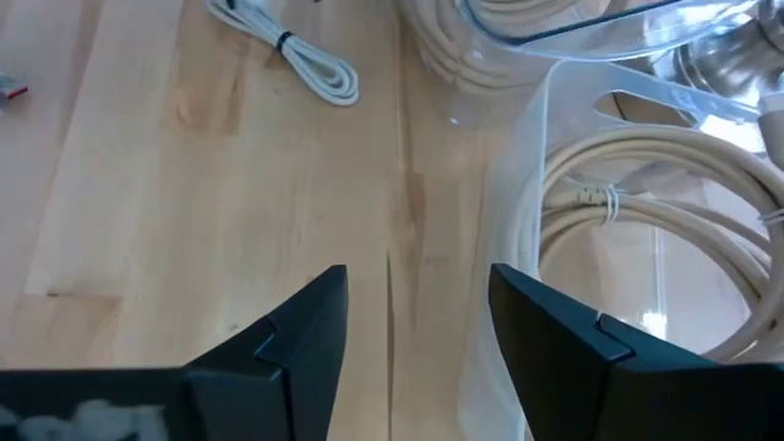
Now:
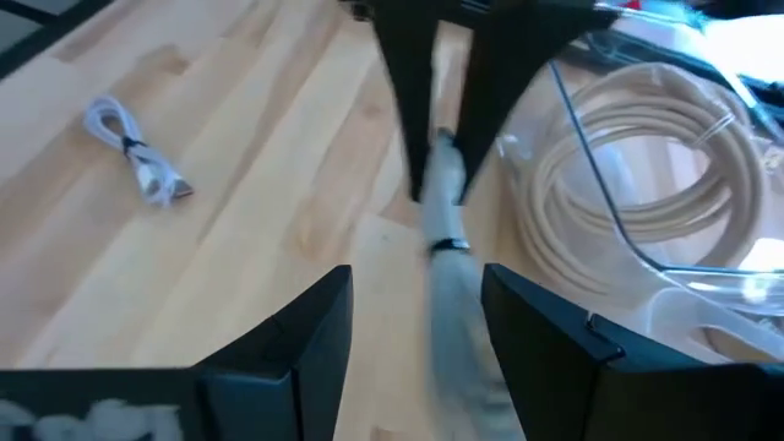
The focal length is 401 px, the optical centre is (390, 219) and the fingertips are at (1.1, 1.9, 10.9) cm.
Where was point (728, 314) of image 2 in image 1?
[625, 71]
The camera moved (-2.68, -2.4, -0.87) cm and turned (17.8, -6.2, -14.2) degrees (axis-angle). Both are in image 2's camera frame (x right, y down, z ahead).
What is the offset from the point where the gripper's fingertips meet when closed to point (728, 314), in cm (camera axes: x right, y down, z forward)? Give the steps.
Same point in image 1: (625, 71)
Lens distortion: small
Corrected for the turn = (625, 71) rotated by (-17.8, 6.2, 14.2) degrees = (691, 263)
Disparity in y = 263 − 314 = -51 px
Pixels from centre = 263 − 219 = 44 px
Depth = (focal length × move down − pixels from centre × move ahead) / disparity = (401 × (-2.4) − 44 × (-0.87)) / (-51) = (-962.4 − (-38.28)) / (-51) = -924.12 / (-51) = 18.1 cm
Right of the camera ≈ 15.5 cm
Down from the camera ≈ 4.3 cm
Offset = (right, down, depth) − fingertips = (15.5, 4.3, 18.1) − (1.1, 1.9, 10.9) = (14.4, 2.4, 7.2) cm
Would the fingertips close on that exact spot? no
